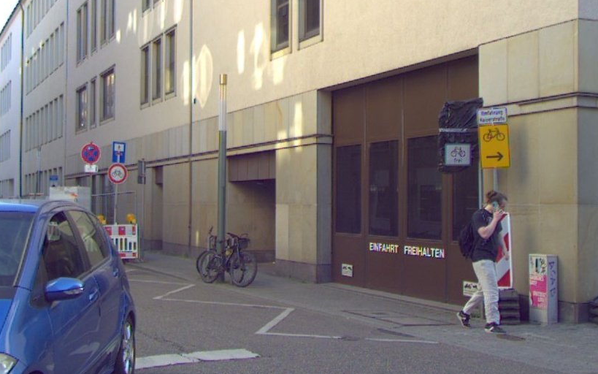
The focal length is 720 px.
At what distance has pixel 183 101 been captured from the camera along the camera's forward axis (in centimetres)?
2265

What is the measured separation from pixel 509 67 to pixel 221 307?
216 inches

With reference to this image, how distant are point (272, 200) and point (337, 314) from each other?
24.2ft

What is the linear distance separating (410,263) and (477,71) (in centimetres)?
392

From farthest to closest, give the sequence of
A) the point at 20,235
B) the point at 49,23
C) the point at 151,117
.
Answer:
the point at 49,23 > the point at 151,117 > the point at 20,235

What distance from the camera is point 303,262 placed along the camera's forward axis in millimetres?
16243

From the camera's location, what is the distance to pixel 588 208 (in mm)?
10363

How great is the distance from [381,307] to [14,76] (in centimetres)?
5113

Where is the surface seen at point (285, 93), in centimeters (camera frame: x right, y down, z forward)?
(-36, -213, 1699)

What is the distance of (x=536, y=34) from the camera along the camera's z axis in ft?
35.2

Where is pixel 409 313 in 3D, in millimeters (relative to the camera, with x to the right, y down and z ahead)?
(1574, 1748, 10654)

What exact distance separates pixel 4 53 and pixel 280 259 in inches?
2026

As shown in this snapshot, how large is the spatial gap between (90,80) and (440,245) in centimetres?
2483

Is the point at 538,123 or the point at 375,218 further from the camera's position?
the point at 375,218

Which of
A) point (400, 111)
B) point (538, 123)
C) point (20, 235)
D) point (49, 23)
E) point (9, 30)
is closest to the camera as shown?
point (20, 235)

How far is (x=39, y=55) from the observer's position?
4576cm

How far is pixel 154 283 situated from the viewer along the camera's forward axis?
547 inches

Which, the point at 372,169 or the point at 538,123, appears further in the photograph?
the point at 372,169

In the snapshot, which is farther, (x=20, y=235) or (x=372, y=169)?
(x=372, y=169)

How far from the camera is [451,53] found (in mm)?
12905

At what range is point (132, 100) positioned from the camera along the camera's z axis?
89.9ft

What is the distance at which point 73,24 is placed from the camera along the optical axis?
36563 millimetres

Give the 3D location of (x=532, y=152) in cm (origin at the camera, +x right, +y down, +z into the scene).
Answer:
(331, -48, 1075)
